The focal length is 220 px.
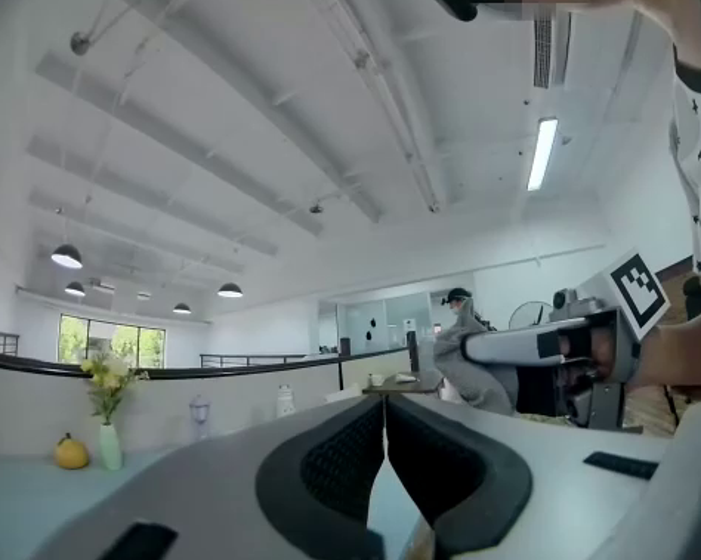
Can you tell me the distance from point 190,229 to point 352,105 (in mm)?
4033

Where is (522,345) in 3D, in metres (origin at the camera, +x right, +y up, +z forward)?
(0.119, -0.046, 0.124)

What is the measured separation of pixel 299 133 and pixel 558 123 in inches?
112.86

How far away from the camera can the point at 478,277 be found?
3.411 meters

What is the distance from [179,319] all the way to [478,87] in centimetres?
789.5

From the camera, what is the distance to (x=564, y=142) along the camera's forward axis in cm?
187.4

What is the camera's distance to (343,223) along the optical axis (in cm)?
473.7

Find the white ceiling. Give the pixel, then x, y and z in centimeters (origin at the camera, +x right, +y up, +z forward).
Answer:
[277, 89], at (-85.5, 207.6, 199.6)

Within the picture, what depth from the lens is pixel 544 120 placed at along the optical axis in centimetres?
133.3

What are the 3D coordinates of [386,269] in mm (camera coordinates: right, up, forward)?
(711, 208, 4355)

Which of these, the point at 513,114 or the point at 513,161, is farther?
the point at 513,161

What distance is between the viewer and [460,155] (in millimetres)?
2718

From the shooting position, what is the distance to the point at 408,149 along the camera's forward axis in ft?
8.424

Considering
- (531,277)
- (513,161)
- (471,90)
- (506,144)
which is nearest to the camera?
(471,90)

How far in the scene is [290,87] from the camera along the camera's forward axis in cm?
198.7

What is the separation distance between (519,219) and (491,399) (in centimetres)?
424.5

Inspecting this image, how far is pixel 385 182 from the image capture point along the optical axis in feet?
11.493

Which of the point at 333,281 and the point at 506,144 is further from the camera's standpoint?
the point at 333,281
